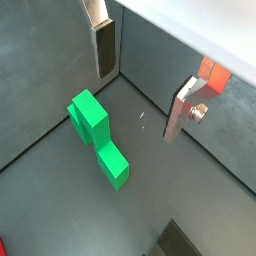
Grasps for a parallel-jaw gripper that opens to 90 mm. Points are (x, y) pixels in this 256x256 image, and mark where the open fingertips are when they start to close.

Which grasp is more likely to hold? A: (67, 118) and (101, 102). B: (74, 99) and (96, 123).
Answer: A

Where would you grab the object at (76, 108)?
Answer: [[75, 131], [110, 117]]

